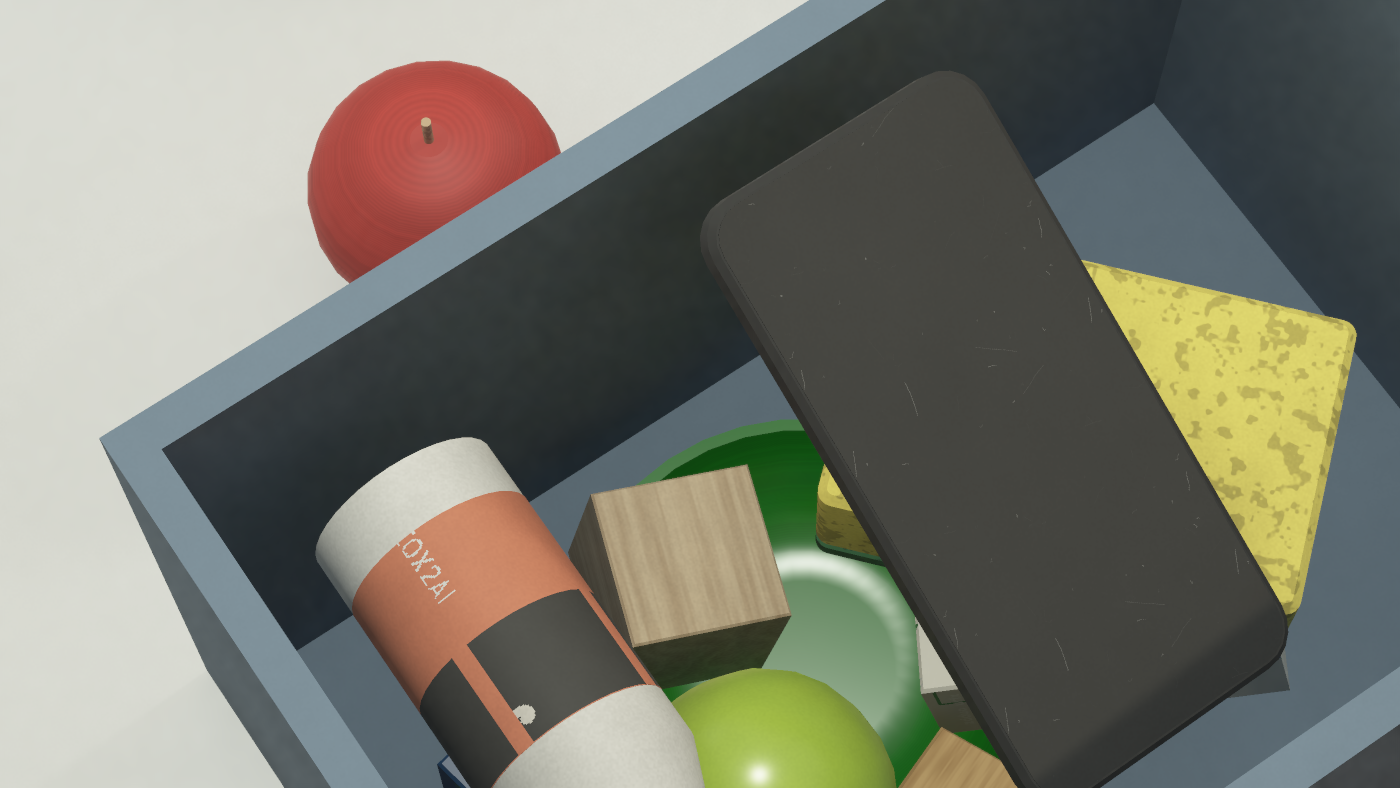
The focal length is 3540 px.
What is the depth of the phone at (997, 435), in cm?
75.6
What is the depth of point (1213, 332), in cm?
79.0
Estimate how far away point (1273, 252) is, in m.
0.928
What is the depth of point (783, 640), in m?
0.887
